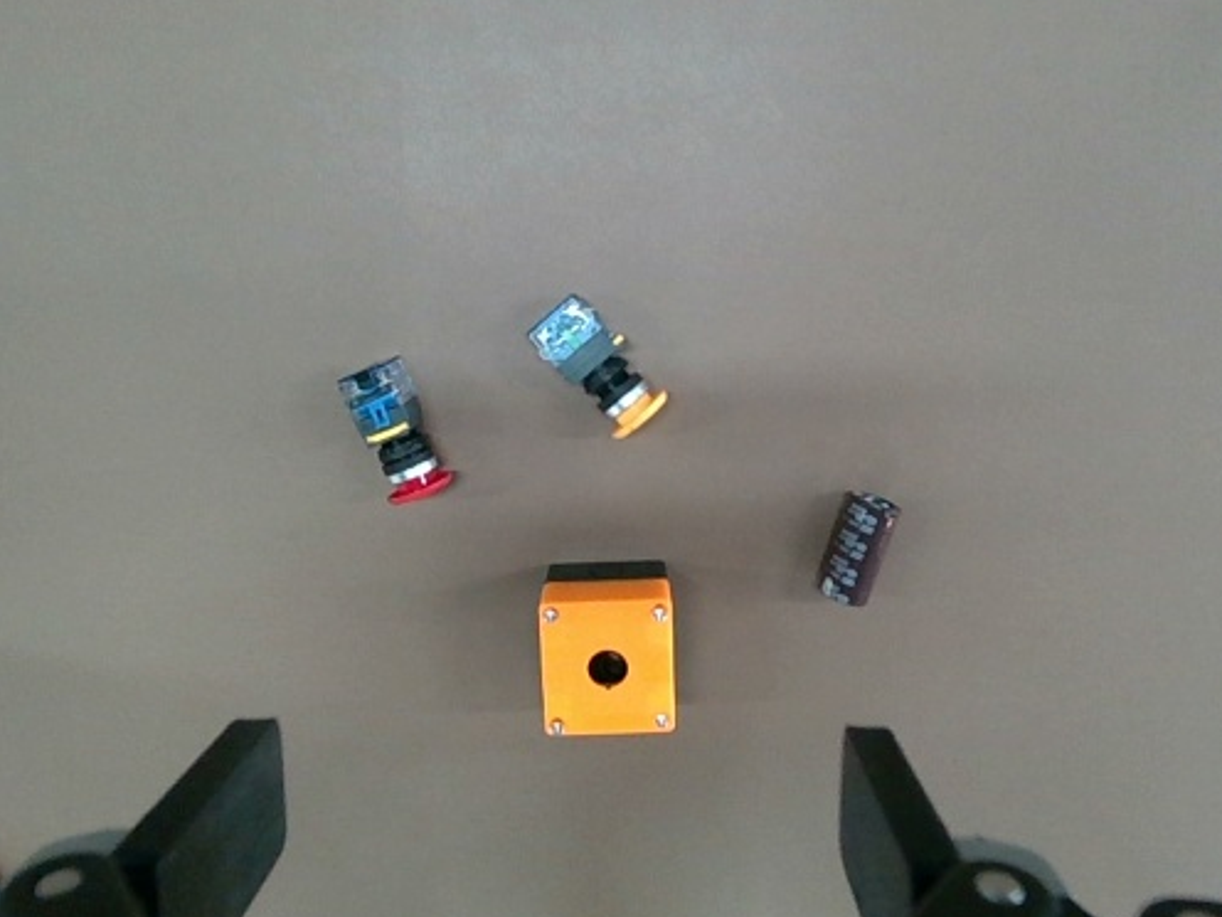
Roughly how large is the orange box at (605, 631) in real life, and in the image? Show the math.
True span ≈ 9.4 cm
Endpoints: (604, 562), (608, 732)
Span in the image = √((608 - 604)² + (732 - 562)²) = 170 px
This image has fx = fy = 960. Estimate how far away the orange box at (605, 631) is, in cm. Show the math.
Distance = focal length × true span / span in the image = 960 × 9.4 / 170 = 53.1 cm
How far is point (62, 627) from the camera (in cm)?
57.3
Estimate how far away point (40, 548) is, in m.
0.563
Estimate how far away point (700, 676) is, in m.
0.586
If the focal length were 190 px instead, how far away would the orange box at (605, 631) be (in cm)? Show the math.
Distance = focal length × true span / span in the image = 190 × 9.4 / 170 = 10.5 cm
